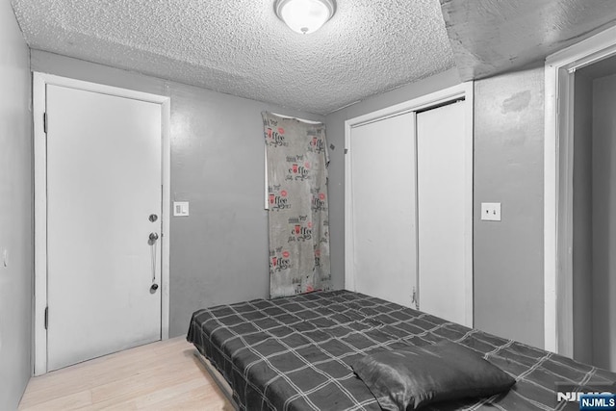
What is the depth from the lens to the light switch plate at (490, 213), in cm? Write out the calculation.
Edges: (480, 211), (501, 211)
True span parallel to the image plane ≈ 14.0 cm
Span in the image = 501 - 480 = 21 px
Focal length ≈ 310 px
Distance = focal length · true span / span in the image = 310 · 14.0 / 21 = 206.7 cm
